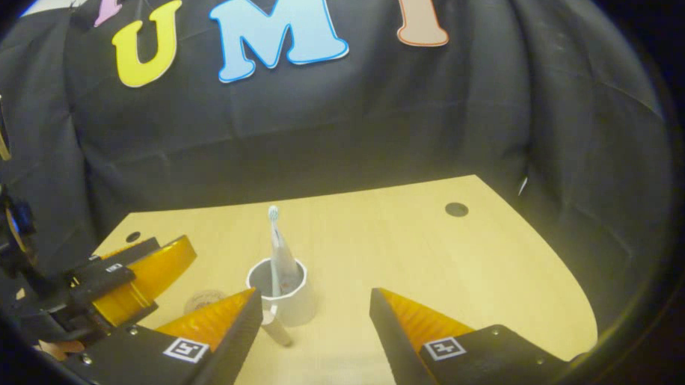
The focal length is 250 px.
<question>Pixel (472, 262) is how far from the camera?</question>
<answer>33.3cm.</answer>
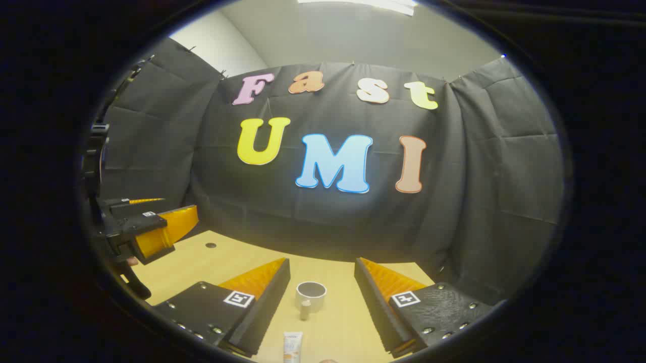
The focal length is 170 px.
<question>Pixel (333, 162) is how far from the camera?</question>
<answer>74.8cm.</answer>
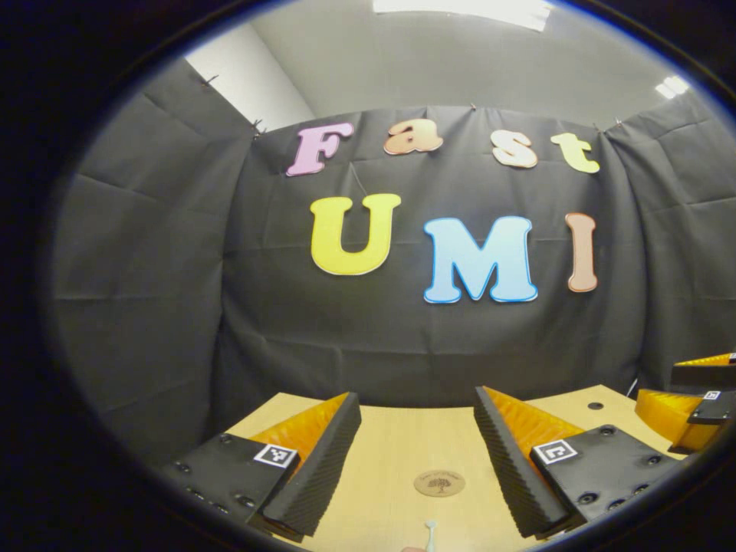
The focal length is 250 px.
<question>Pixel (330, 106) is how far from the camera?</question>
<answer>170.7cm.</answer>
